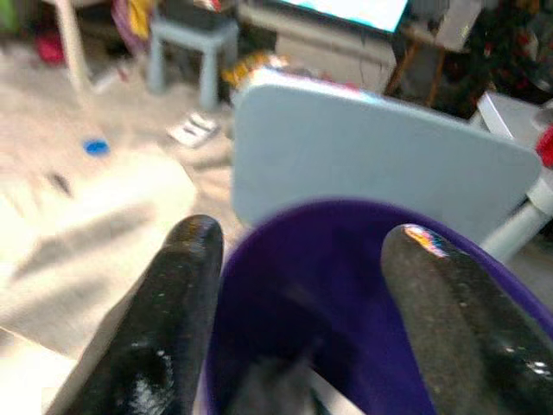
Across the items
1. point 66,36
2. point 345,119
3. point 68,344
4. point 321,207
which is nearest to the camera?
point 321,207

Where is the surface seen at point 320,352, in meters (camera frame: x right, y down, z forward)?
(0.054, 0.192, 0.460)

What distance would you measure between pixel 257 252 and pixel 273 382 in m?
0.215

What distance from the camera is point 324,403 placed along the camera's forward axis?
1.462 feet

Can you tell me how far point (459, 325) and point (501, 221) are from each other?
0.471 m

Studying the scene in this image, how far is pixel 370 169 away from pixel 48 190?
941 mm

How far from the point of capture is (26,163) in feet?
3.365

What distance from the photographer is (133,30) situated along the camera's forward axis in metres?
1.247

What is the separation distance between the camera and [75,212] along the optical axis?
3.121 feet

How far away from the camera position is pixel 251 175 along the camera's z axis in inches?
16.71

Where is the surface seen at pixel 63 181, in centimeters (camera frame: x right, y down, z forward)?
(-62.8, -7.0, 101.0)

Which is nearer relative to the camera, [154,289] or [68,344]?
[154,289]

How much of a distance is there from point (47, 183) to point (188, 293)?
3.721ft

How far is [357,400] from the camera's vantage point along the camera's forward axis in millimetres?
458

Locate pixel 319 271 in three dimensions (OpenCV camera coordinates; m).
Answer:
(0.042, 0.070, 0.378)

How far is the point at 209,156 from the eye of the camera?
4.043 ft

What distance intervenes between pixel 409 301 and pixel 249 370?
0.378 metres

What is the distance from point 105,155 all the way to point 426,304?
1.216 metres

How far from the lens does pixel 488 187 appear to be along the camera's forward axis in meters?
0.430

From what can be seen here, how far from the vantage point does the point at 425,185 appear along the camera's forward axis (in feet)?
1.411

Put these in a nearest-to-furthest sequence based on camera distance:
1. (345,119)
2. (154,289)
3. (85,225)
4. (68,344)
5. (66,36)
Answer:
(154,289), (345,119), (68,344), (85,225), (66,36)

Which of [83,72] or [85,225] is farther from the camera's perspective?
[83,72]

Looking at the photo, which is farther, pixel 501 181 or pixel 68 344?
pixel 68 344
